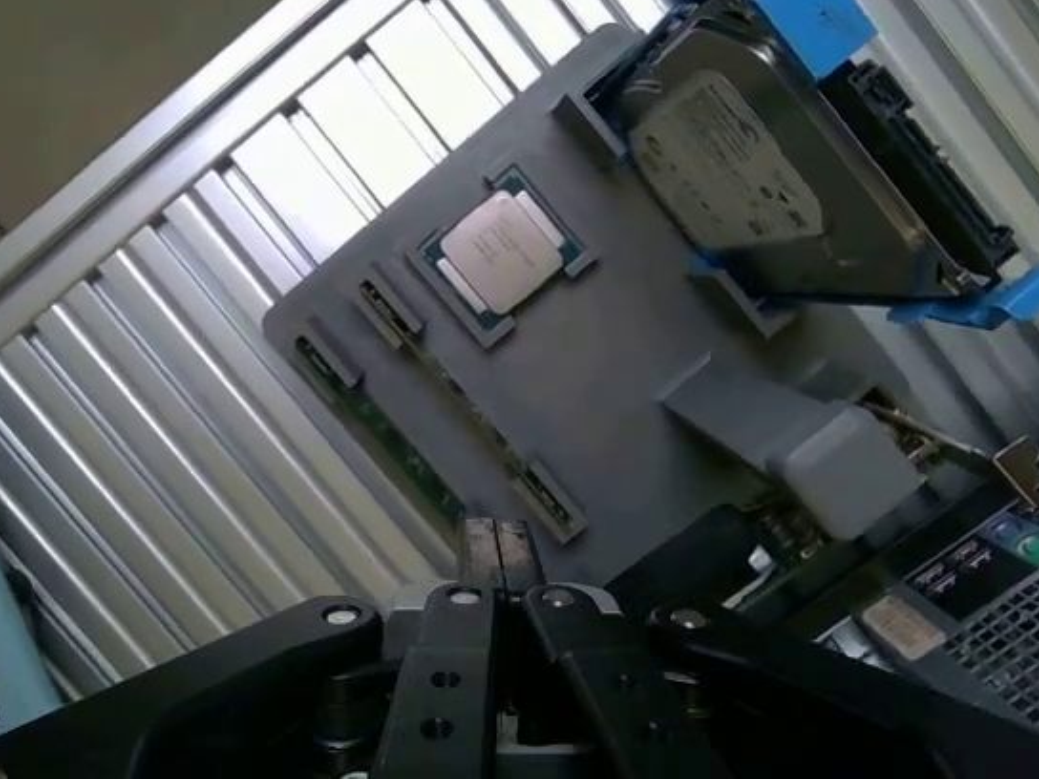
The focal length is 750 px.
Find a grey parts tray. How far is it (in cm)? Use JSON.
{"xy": [526, 407], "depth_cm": 33.8}
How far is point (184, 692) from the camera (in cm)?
8.4
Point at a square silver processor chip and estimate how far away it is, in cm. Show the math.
Pixel: (501, 252)
Opposite edges: (458, 289), (544, 217)
Size in the image = sqrt((544 - 458)^2 + (289 - 217)^2) = 112 px
Actual size: about 4.8 cm
Depth = focal length * actual size / size in the image = 750 * 4.8 / 112 = 32.1 cm
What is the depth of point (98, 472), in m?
0.357
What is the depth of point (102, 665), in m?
0.366
